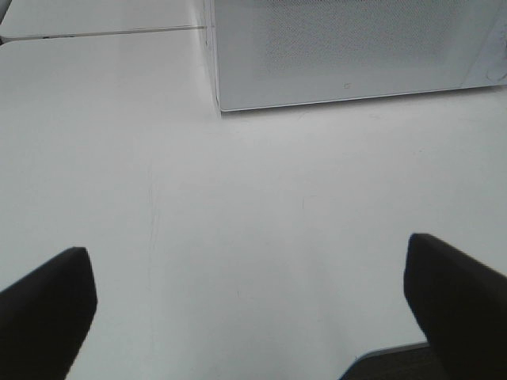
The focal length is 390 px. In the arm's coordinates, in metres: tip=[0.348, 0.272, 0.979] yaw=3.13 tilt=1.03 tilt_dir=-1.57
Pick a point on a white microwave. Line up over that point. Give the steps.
White microwave: pixel (348, 47)
Where the gripper would land: below the picture
Gap right in the picture ≈ 0.118 m
Gap up in the picture ≈ 0.365 m
Picture right, in the arm's axes = (cos(yaw), sin(yaw)) = (cos(3.13), sin(3.13)) = (-1.000, 0.012)
Picture up, in the arm's axes = (-sin(yaw), cos(yaw)) = (-0.012, -1.000)
Move = gap right · picture right + gap up · picture up = 0.118 · (-1.000, 0.012) + 0.365 · (-0.012, -1.000) = (-0.122, -0.364) m
Target = tip + move = (0.348, 0.272) + (-0.122, -0.364) = (0.226, -0.092) m
Length of the move = √((-0.122)² + (-0.364)²) = 0.384 m
Lined up already (within 0.02 m)? 0.384 ≥ 0.02, so no
